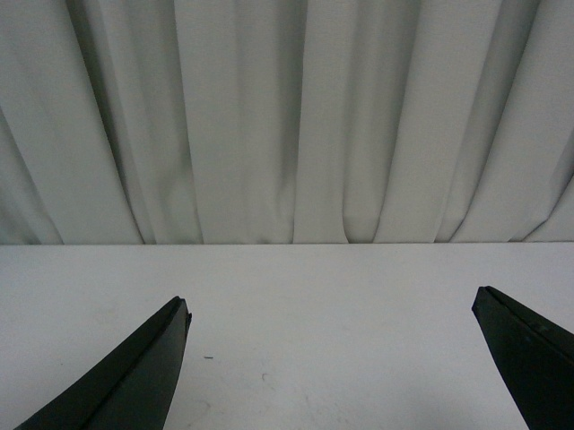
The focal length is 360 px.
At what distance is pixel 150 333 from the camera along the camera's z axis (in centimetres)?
8.1

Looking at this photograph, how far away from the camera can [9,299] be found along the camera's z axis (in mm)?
482

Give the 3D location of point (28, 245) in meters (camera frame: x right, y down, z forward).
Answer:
(-0.434, 0.043, 0.592)

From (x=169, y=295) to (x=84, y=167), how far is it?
20.9 centimetres

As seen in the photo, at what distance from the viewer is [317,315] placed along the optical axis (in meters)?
0.446

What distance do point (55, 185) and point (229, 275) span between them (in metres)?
0.278

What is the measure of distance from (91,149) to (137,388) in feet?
1.538

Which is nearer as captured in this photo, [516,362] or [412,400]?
[516,362]

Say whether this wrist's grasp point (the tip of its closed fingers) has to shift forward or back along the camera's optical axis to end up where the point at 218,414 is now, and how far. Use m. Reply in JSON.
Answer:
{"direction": "forward", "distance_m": 0.238}

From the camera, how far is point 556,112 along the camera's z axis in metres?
0.415

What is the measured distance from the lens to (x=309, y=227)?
0.543 metres

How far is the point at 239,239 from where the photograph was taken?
0.568 metres

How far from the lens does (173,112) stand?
0.446 metres

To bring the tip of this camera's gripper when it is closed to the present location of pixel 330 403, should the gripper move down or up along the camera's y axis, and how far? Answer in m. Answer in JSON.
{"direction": "down", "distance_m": 0.157}

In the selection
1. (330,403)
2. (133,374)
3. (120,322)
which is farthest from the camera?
(120,322)

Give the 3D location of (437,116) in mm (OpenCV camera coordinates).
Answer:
(177, -122, 420)

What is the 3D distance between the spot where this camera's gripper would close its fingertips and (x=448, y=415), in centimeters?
31.9

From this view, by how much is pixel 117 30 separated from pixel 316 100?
0.740ft

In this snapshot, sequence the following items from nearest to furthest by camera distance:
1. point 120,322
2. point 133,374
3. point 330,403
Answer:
point 133,374 → point 330,403 → point 120,322

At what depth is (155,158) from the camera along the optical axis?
47.7 centimetres

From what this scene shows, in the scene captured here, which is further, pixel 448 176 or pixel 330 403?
pixel 448 176

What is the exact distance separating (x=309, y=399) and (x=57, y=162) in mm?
437

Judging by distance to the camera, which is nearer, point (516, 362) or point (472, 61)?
point (516, 362)

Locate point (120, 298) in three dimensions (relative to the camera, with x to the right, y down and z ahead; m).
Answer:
(-0.225, 0.107, 0.479)

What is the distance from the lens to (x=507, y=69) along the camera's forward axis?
0.413 metres

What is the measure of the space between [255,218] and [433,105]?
0.928 feet

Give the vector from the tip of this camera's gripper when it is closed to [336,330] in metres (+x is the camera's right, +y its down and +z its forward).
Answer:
(0.051, 0.110, 0.325)
